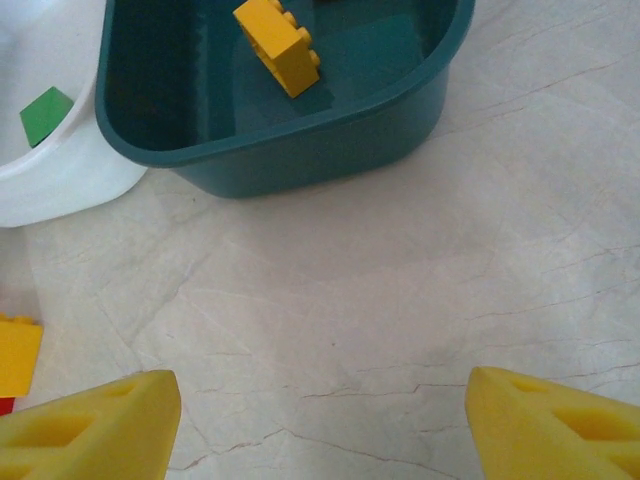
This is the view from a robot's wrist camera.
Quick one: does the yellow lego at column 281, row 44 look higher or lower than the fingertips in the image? higher
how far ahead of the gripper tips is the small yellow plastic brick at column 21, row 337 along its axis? ~10.1 centimetres
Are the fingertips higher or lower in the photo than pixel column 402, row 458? higher
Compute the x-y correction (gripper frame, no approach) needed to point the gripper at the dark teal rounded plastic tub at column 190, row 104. left by 7.8 centimetres and up by 4.2 centimetres
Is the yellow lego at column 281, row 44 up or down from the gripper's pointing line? up
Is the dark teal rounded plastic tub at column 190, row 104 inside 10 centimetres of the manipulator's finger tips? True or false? false
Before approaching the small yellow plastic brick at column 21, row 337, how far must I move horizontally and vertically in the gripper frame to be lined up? left by 16.5 centimetres and down by 7.0 centimetres
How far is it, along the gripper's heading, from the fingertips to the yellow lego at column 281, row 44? ~15.3 centimetres
